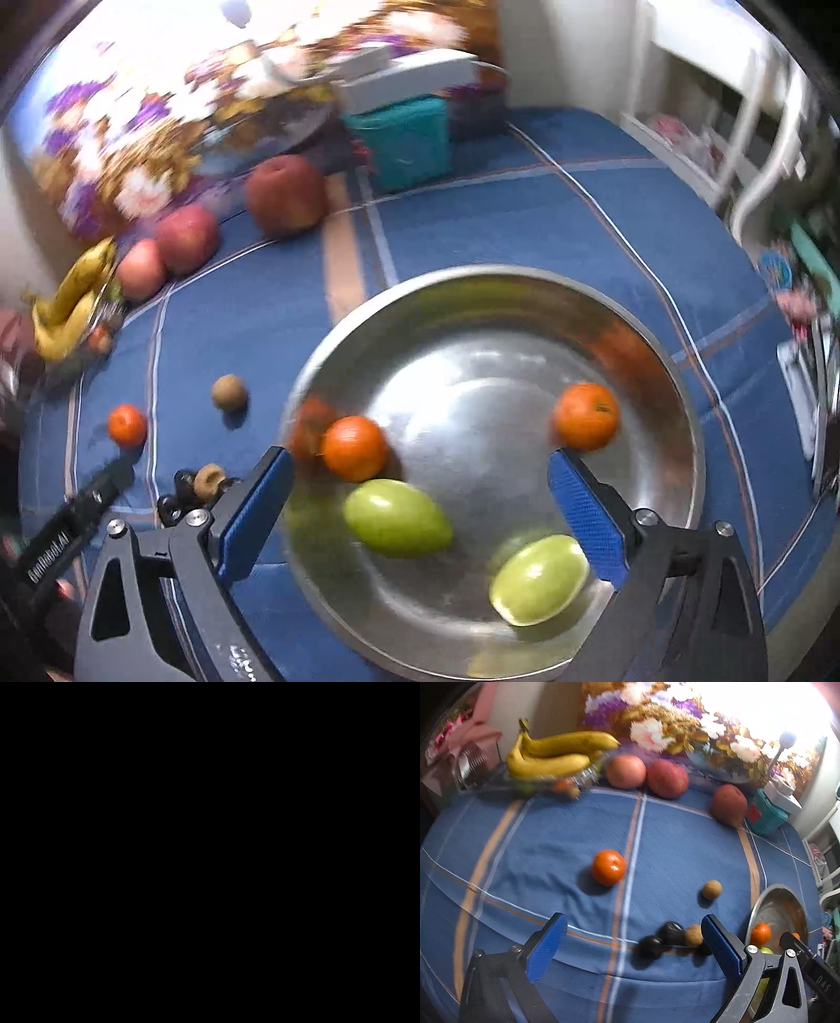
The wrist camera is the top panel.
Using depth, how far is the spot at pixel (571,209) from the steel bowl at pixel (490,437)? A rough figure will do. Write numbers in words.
twenty-one centimetres
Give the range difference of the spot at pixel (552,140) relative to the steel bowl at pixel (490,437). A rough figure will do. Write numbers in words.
twelve centimetres
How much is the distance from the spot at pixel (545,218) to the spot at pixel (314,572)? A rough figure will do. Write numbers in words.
twenty-nine centimetres
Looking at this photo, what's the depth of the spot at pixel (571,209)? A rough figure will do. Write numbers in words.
twenty-four centimetres
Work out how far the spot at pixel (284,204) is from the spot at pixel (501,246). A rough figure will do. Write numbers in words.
eighteen centimetres
